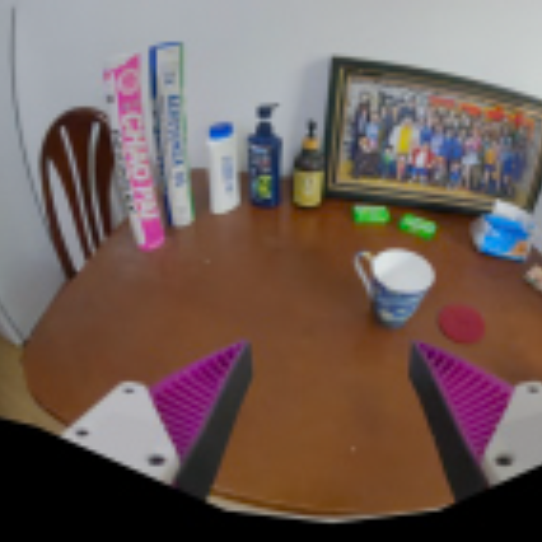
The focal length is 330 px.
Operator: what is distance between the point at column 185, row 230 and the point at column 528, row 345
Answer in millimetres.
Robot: 724
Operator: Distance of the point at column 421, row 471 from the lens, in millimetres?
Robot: 336
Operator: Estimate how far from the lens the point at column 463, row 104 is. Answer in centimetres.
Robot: 61.2
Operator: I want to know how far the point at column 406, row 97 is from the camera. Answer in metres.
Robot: 0.641
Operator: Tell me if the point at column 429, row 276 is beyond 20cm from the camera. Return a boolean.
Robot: True
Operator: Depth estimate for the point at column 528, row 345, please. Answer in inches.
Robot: 17.7
